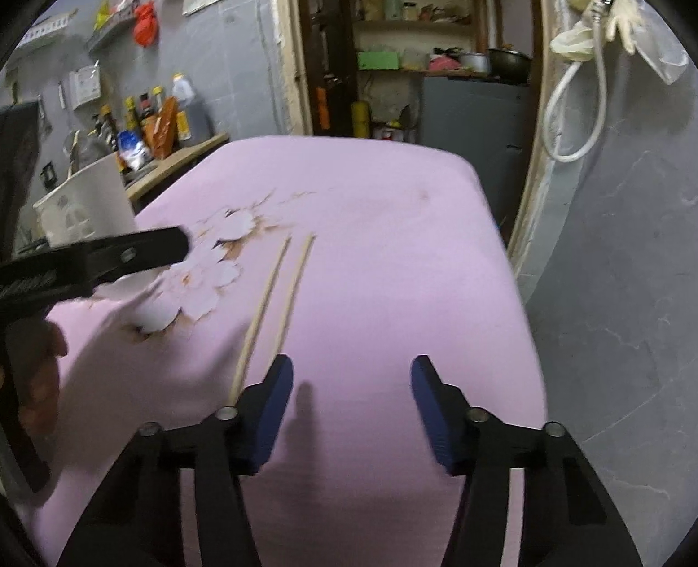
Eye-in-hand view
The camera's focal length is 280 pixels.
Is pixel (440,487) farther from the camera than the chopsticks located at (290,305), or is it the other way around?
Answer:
The chopsticks located at (290,305)
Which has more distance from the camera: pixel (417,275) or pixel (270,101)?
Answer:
Pixel (270,101)
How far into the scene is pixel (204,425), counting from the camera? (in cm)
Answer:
6.7 centimeters
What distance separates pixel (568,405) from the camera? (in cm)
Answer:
51.0 centimeters
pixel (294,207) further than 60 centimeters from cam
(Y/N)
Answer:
N
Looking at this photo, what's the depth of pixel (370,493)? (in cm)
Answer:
9.4 centimeters
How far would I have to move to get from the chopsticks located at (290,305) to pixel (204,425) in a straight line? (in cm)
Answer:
11.5 centimeters
